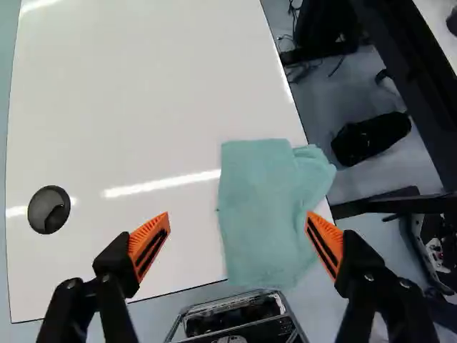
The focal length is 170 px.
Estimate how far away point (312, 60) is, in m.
1.242
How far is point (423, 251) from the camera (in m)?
0.911
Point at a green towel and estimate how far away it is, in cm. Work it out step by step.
Position in the image: (261, 207)
Edges: (269, 288), (280, 139)
Span in pixels = √((280 - 269)² + (288 - 139)²) = 149 px
True span ≈ 24.5 cm
Distance from the camera = focal length × true span / span in pixels = 170 × 24.5 / 149 = 28.0 cm
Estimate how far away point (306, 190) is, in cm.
28.6
